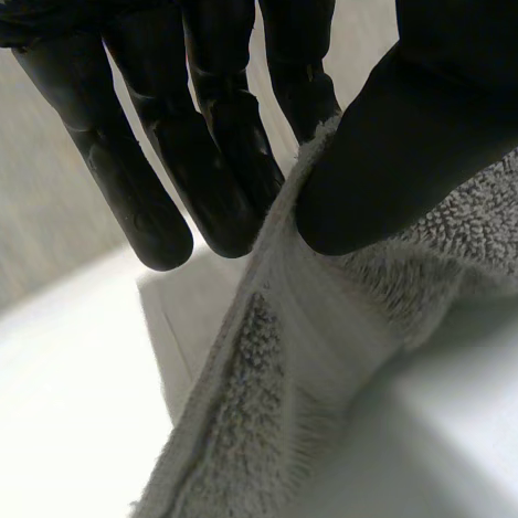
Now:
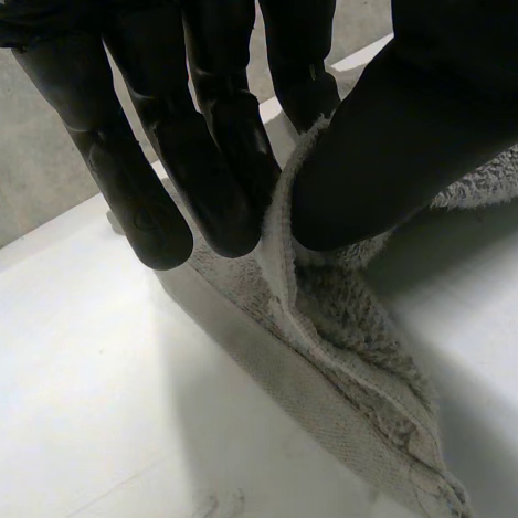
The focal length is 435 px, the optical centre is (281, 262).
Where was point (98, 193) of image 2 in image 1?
[91, 265]
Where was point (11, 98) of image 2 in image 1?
[15, 181]
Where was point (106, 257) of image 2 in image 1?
[91, 335]
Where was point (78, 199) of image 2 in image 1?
[72, 270]
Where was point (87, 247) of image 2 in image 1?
[75, 323]
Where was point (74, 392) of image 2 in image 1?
[49, 473]
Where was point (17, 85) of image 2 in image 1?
[20, 169]
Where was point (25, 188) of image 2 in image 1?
[23, 260]
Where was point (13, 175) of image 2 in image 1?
[12, 248]
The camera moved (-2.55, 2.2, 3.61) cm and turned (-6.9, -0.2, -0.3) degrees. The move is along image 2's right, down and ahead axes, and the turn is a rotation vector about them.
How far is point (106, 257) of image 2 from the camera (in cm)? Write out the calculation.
Match in image 1: (91, 335)
Lens distortion: small
Without the rotation = (91, 335) rotated by (6.9, 0.2, 0.3) degrees = (95, 281)
Parallax in y = 281 - 257 = 24 px
Pixels from centre = 281 - 262 = 19 px
Depth = (focal length * move down - pixels from centre * move ahead) / parallax = (435 * 2.2 - 19 * 3.61) / 24 = (957 - 68.59) / 24 = 888.41 / 24 = 37.0 cm
